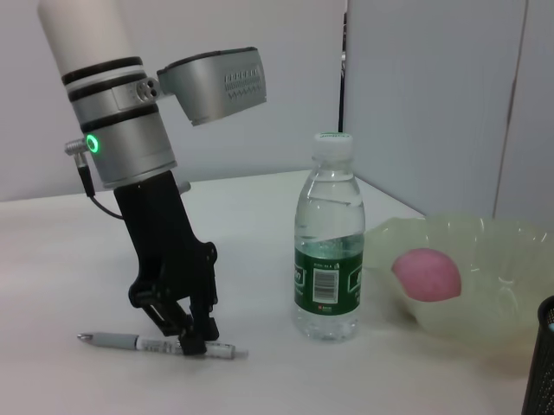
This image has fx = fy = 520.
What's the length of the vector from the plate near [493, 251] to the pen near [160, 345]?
36.1 cm.

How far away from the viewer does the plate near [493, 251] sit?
57.1 cm.

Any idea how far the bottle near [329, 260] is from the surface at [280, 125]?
53.8 cm.

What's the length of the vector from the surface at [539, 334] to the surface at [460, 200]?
38.5 cm.

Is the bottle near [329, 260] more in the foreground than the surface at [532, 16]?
Yep.

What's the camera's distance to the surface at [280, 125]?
93.3 cm.

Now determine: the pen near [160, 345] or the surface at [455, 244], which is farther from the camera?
The surface at [455, 244].

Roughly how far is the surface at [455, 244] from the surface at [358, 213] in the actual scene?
20.4 cm.

